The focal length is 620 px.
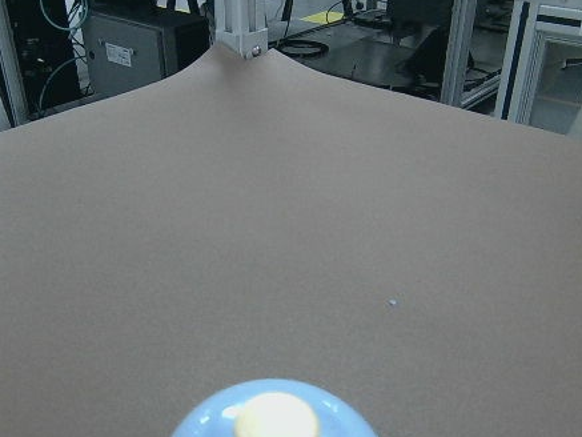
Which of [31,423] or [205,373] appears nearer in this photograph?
[31,423]

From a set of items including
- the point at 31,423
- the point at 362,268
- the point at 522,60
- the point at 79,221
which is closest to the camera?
the point at 31,423

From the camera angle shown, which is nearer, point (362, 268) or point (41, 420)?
point (41, 420)

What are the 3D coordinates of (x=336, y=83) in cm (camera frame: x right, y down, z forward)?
(3.6, -10.8, 49.7)

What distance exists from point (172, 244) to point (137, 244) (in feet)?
0.056

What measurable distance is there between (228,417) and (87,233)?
0.599 ft

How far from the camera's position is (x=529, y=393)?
0.220m

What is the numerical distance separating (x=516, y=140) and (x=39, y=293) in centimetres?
30.0

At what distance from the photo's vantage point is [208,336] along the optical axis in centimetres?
24.3

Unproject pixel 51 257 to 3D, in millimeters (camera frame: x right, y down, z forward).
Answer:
(-114, 19, 288)

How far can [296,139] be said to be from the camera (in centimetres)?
40.7

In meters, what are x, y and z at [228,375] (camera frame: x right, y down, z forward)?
(-0.023, 0.057, 0.225)

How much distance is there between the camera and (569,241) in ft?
0.999

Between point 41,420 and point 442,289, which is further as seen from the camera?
point 442,289

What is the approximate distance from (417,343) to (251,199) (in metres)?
0.134

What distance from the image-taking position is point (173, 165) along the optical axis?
14.73 inches

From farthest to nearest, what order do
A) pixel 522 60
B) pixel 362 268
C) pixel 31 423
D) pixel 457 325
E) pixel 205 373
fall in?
pixel 522 60, pixel 362 268, pixel 457 325, pixel 205 373, pixel 31 423

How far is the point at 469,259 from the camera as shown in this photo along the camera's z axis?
29.2cm

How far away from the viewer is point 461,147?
0.396m

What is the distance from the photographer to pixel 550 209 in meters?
0.331

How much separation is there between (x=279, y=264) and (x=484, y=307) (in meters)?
0.090

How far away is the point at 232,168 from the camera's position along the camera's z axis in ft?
1.218

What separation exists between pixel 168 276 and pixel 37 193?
11.6 cm
